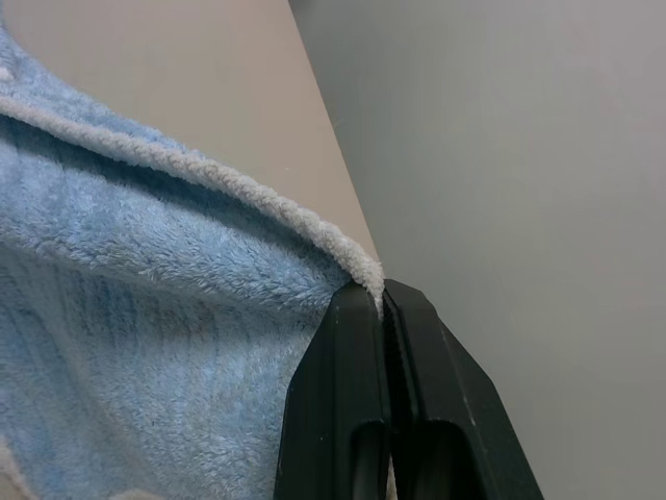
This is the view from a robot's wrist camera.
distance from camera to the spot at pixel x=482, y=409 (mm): 63
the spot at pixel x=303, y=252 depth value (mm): 91
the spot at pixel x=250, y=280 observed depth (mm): 91
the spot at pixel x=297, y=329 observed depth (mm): 96
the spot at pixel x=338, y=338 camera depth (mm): 71
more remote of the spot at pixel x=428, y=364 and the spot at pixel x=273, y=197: spot at pixel x=273, y=197
